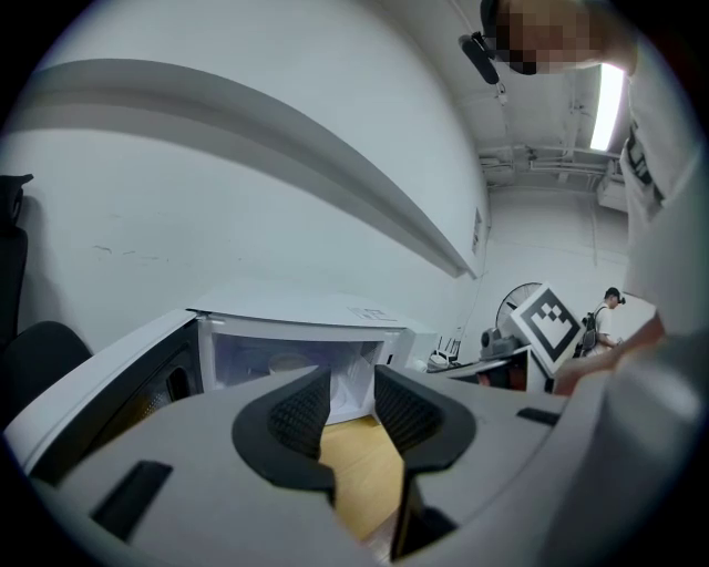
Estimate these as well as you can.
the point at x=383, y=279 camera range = 101.4 cm
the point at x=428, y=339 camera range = 32.5 cm
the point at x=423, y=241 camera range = 129.1 cm
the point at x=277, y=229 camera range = 56.6 cm
